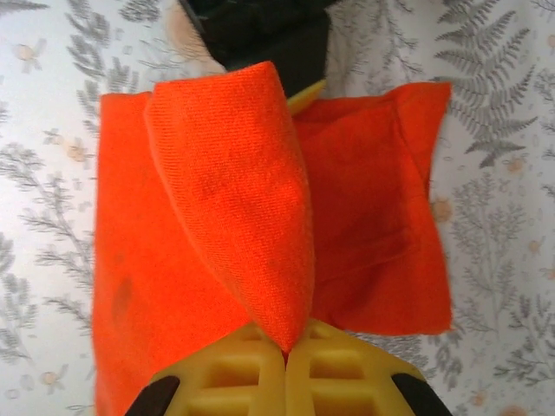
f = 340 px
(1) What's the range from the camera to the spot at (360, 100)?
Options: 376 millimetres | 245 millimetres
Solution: 245 millimetres
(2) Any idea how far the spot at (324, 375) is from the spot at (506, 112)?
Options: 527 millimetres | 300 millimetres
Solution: 300 millimetres
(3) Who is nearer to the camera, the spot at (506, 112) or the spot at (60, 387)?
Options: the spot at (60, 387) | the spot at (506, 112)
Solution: the spot at (60, 387)
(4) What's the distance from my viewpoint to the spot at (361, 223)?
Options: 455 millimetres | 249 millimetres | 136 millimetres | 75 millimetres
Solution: 249 millimetres
